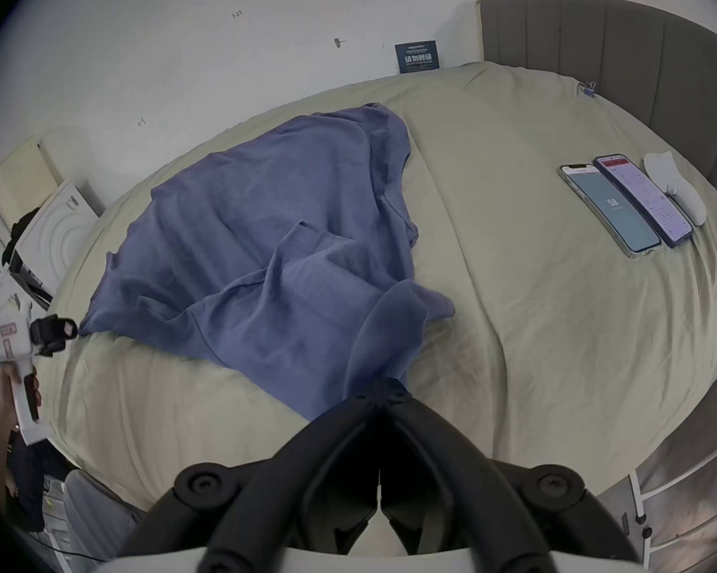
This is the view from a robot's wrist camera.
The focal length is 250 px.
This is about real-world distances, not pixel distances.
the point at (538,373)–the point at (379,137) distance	33 cm
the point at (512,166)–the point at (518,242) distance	13 cm
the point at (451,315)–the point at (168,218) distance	36 cm
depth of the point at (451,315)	16 cm
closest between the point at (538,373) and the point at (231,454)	The point at (538,373)
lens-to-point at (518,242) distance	19 cm
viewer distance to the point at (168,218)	28 cm
